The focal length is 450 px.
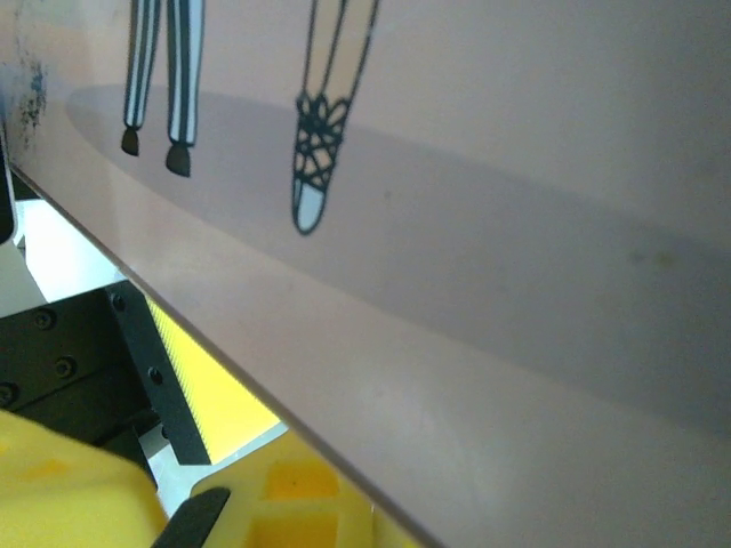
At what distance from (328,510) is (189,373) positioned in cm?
8.8

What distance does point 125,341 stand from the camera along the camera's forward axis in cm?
14.6

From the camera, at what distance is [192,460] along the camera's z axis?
14.3cm

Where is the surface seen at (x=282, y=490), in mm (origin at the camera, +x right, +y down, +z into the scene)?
(-12, 32, 67)

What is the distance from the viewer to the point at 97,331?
0.139 metres

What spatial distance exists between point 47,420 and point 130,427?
0.077 feet

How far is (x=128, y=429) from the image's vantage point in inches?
5.52

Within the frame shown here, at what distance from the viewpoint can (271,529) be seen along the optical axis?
58 mm

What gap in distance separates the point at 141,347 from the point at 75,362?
1.8 cm

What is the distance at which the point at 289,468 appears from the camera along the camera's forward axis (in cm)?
6.9

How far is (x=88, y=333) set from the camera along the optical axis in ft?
0.448

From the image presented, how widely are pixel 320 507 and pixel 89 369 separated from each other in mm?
109

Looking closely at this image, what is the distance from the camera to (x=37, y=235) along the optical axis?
0.508 m

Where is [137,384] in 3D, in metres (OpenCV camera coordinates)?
(-0.075, 0.037, 0.148)

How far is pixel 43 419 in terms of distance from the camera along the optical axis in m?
0.123

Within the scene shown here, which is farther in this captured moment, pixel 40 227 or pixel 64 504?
pixel 40 227

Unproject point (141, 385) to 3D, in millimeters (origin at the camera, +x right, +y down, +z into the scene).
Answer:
(-74, 37, 148)

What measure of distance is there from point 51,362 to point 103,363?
0.015m
